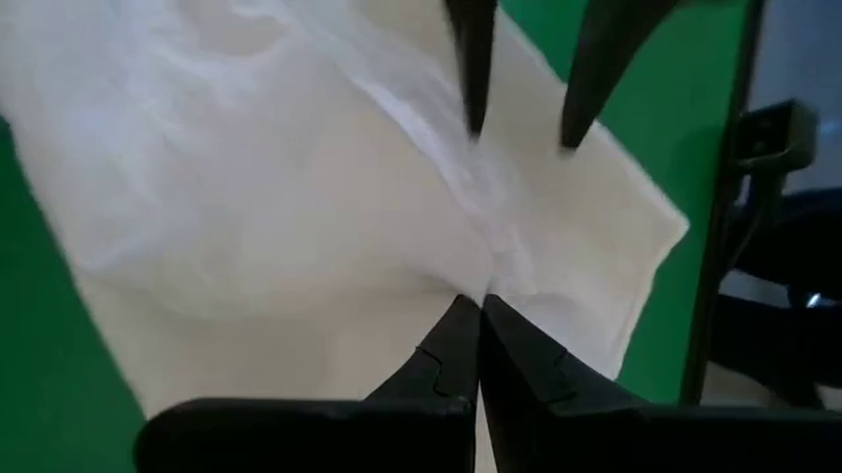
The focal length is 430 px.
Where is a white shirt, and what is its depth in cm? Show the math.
Pixel: (490, 283)
Edges: (41, 208), (676, 208)
Size in the image = 676 − 41 = 635 px
Physical size ≈ 41.5 cm
Distance = focal length × physical size ÷ size in the image = 430 × 41.5 ÷ 635 = 28.1 cm
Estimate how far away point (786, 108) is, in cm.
30.9
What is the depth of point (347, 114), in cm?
26.8
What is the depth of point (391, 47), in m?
0.279
